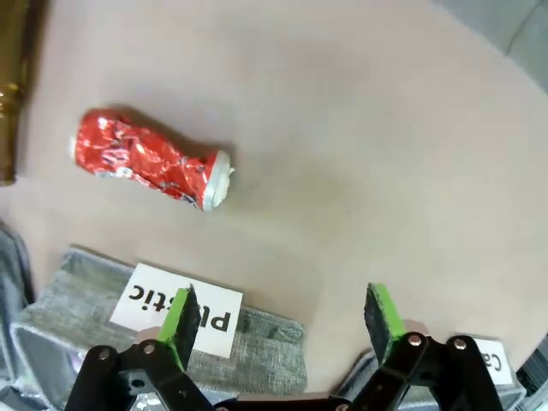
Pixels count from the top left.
Input: the depth at the spot at (413, 189)? A rough figure will do. Don't use digits.
Output: Two hundred sixty-five millimetres
Input: the depth at the spot at (435, 140)? A rough figure will do. Don't use digits.
Output: Two hundred forty-eight millimetres
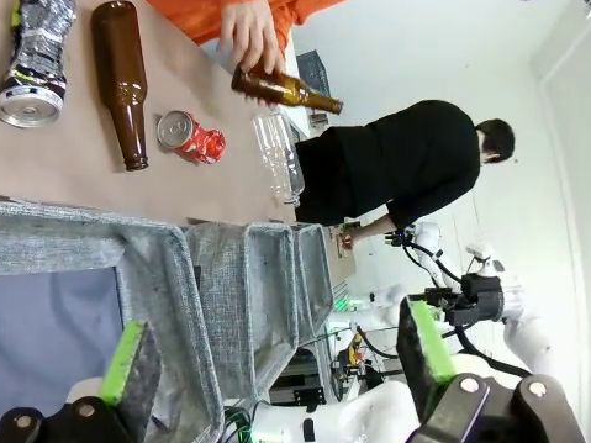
Input: the depth at the spot at (411, 80)? A rough figure will do. Don't use digits.
Output: Three thousand nine hundred thirteen millimetres
Input: the depth at the spot at (135, 390)? A rough figure will do. Don't use digits.
Output: One hundred eight millimetres
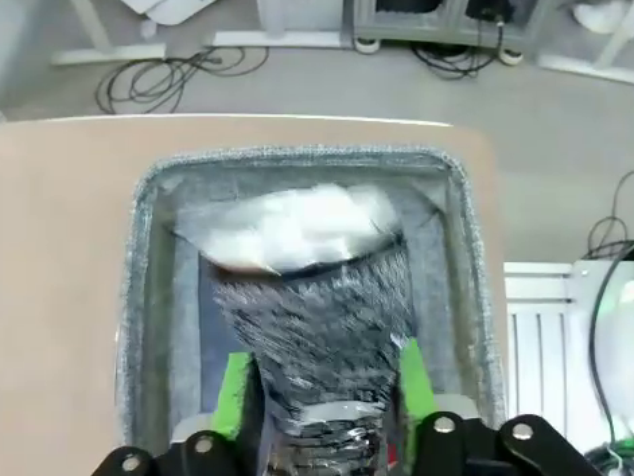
Input: the depth at the spot at (629, 468)? A rough figure will do. Don't use digits.
Output: Four hundred twenty-eight millimetres
Input: the depth at the spot at (587, 359)? A rough figure will do. Don't use digits.
Output: Four hundred eighty-nine millimetres
